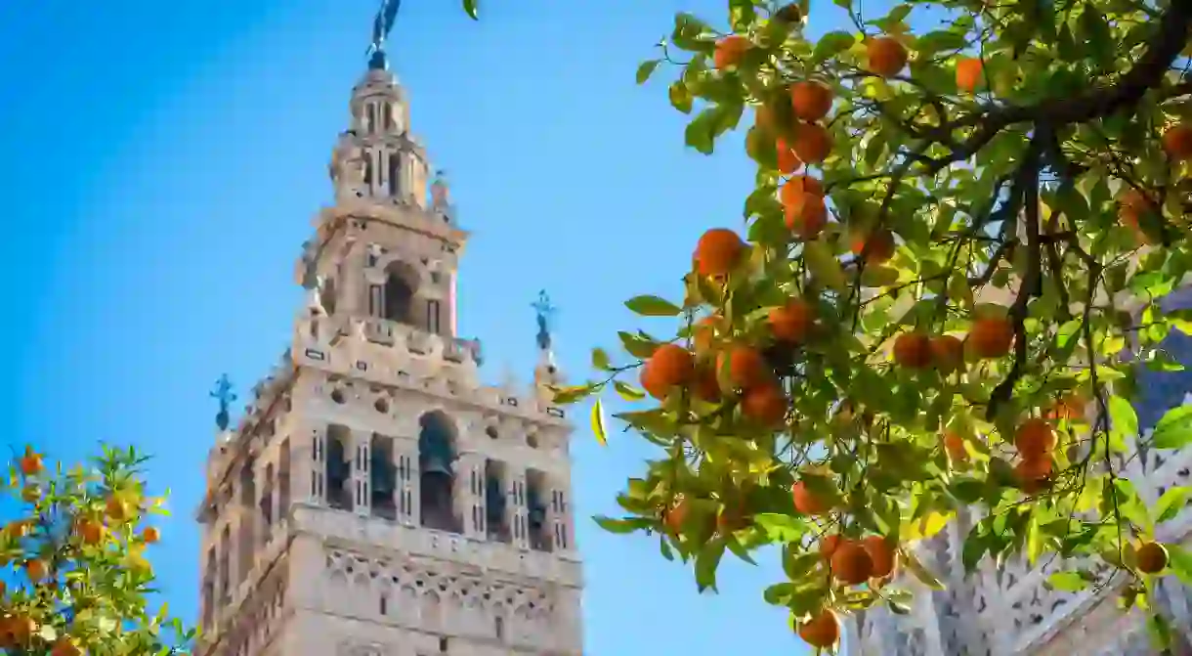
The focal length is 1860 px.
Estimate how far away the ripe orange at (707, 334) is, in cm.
351.8
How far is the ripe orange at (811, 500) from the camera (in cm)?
354.1
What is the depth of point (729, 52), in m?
3.89
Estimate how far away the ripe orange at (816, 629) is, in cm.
379.9
